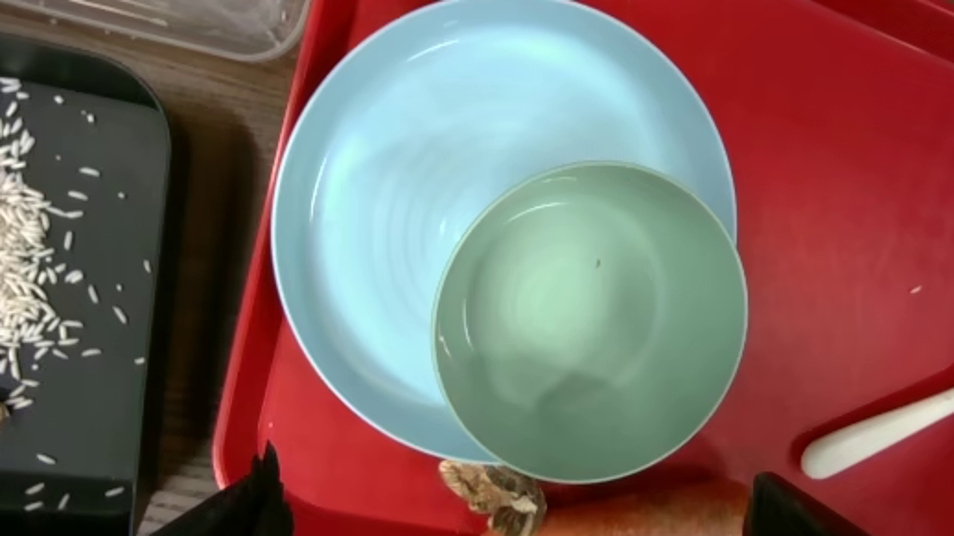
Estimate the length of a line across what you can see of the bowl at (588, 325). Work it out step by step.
Physical size ~ 12.0 cm
Edge pixels: (473, 438), (705, 207)
Size in pixels = sqrt((705 - 473)**2 + (438 - 207)**2) = 327 px
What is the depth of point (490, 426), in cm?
23.3
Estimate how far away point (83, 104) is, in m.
0.21
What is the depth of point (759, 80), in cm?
26.2
